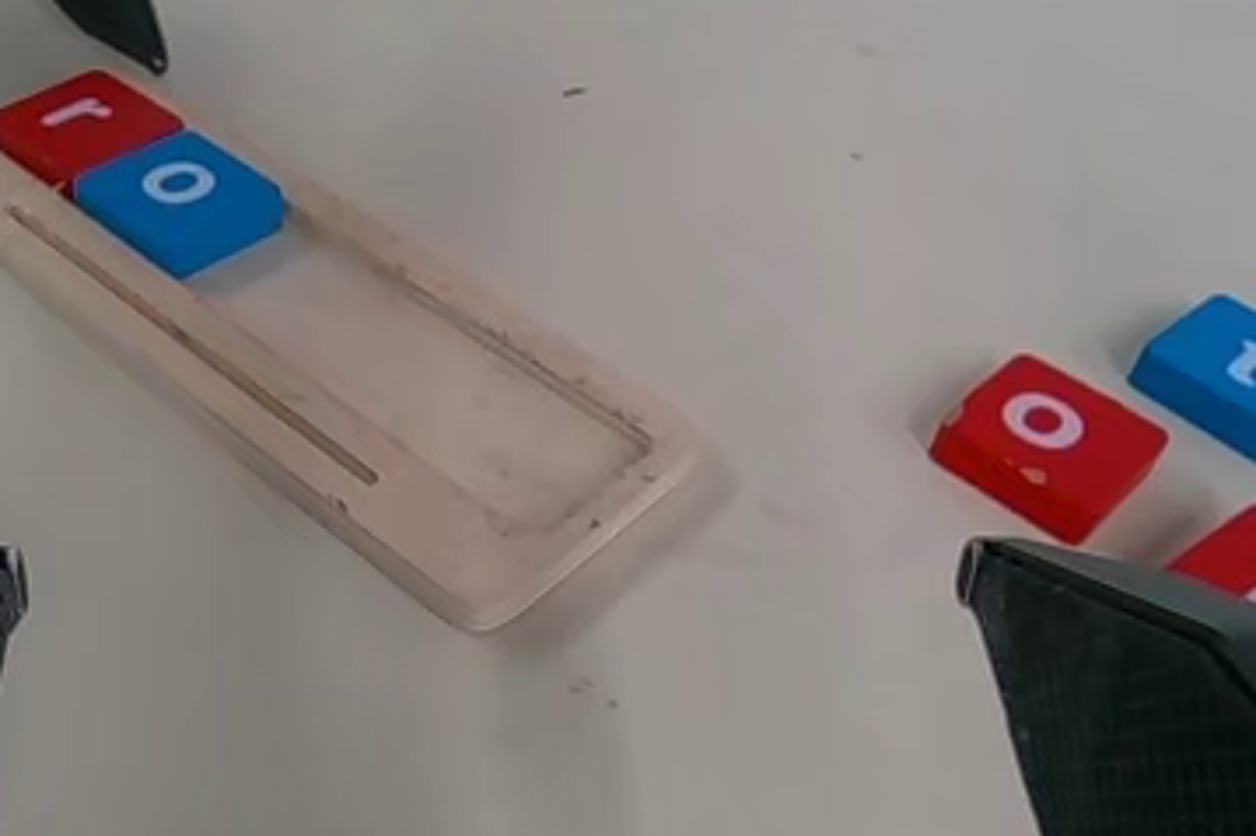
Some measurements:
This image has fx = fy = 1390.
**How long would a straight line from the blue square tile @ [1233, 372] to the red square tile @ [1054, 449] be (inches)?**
1.9 in

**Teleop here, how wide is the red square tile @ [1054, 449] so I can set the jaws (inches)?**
1.3 in

